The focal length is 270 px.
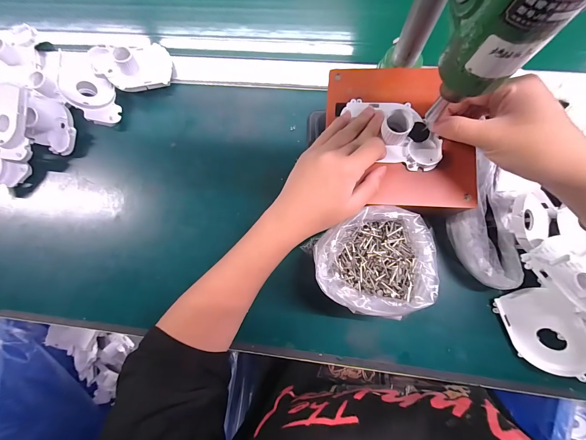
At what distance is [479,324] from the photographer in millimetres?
311

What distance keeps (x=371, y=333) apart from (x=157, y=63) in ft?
1.496

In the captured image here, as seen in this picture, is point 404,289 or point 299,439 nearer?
point 299,439

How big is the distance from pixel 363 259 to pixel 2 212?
0.487m

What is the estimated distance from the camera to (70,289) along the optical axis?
354mm

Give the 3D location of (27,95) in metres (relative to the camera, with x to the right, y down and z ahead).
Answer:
(-0.342, -0.160, 0.349)

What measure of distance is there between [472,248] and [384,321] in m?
0.128

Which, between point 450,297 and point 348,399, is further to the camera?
point 450,297

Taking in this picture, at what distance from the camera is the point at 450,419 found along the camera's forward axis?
196 millimetres

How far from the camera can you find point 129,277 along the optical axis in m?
0.357

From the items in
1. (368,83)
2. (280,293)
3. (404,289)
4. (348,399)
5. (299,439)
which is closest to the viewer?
(299,439)

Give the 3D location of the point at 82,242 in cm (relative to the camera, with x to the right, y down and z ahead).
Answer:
(-28.1, 3.0, 36.1)

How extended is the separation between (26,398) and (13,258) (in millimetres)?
337

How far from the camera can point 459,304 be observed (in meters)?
0.318

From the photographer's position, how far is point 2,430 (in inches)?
18.79

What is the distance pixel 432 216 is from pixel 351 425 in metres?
0.243

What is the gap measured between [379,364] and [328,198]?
212 millimetres

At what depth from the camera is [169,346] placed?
26.5 centimetres

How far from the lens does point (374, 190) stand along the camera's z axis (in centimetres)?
25.7

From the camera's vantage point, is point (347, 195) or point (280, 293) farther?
point (280, 293)

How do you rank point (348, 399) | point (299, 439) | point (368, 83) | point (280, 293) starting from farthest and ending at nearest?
point (280, 293) > point (368, 83) > point (348, 399) > point (299, 439)

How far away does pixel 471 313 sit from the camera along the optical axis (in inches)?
12.36

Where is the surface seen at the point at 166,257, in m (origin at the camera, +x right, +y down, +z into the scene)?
(-0.167, 0.049, 0.357)
